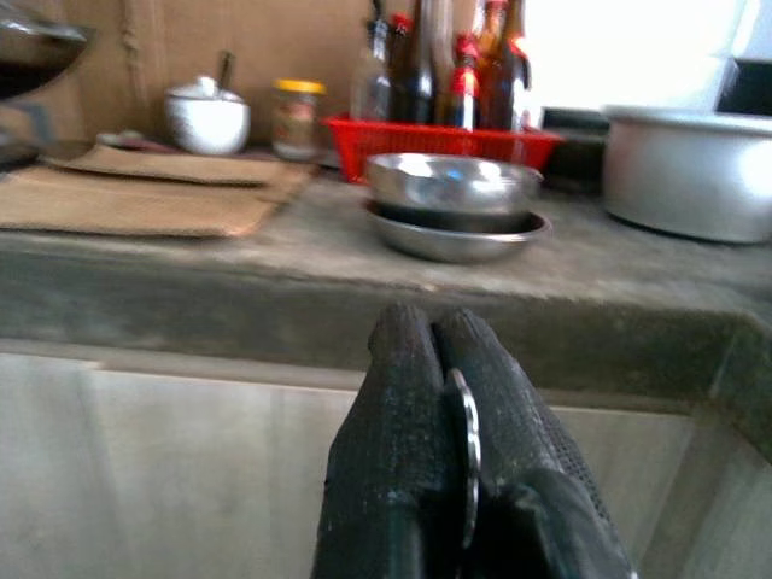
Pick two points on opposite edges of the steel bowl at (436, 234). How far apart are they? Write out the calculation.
Real size ≈ 12.2 cm
Edges: (375, 231), (533, 240)
Apparent size = √((533 - 375)² + (240 - 231)²) = 158 px
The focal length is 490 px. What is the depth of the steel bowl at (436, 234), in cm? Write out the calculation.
Depth = focal length × real size / apparent size = 490 × 12.2 / 158 = 37.8 cm
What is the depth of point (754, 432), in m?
0.323
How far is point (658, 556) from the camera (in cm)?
41.5
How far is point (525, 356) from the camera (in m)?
0.354
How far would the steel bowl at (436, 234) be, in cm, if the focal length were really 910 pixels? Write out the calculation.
Depth = focal length × real size / apparent size = 910 × 12.2 / 158 = 70.3 cm
